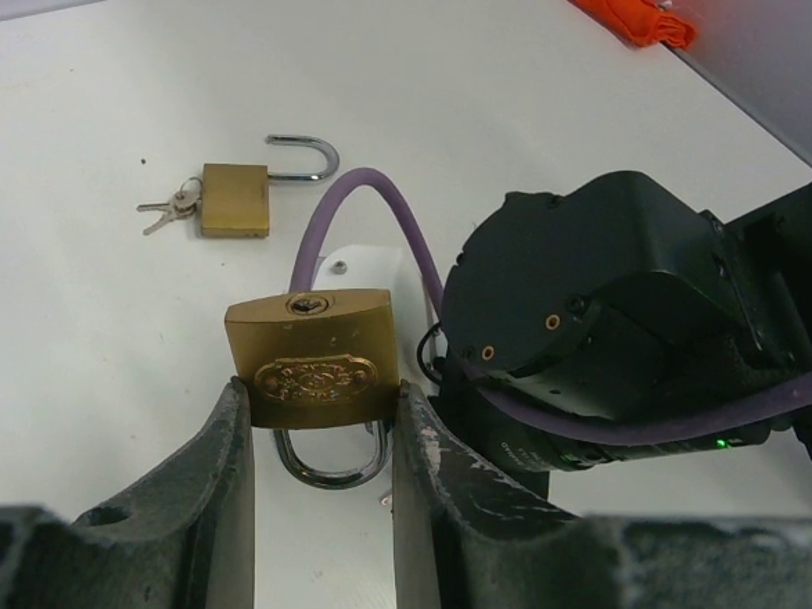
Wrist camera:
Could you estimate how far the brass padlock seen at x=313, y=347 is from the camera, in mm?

130 mm.

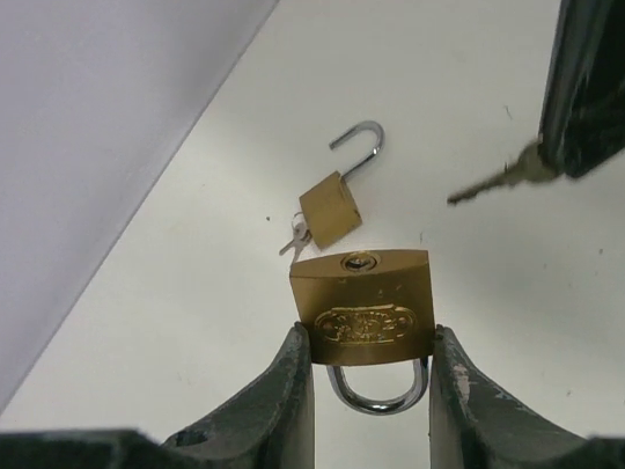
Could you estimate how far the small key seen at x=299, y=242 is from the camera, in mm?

518 mm.

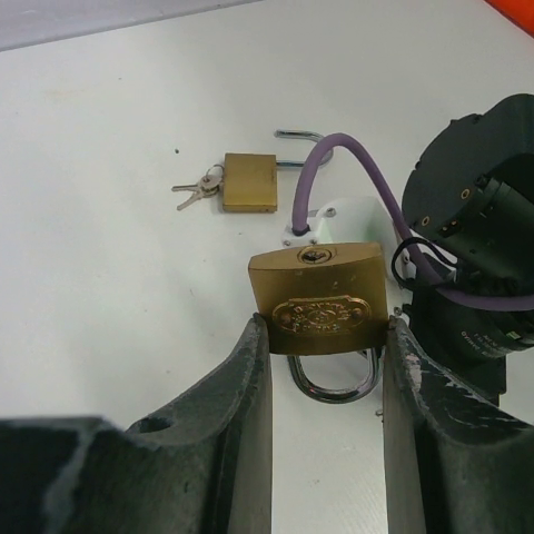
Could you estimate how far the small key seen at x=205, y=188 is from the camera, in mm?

455 mm.

